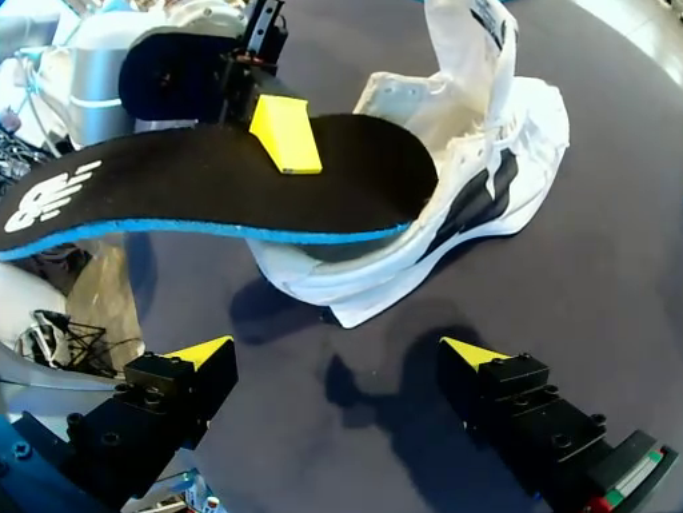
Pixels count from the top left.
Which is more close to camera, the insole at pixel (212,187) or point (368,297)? The insole at pixel (212,187).
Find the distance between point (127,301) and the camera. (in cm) ~142.1 cm.
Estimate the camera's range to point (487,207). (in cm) ~15.9 cm.
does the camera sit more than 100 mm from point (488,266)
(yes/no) Yes.
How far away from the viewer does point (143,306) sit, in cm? ~30.4 cm.
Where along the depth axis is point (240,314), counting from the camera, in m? ~0.256 m.
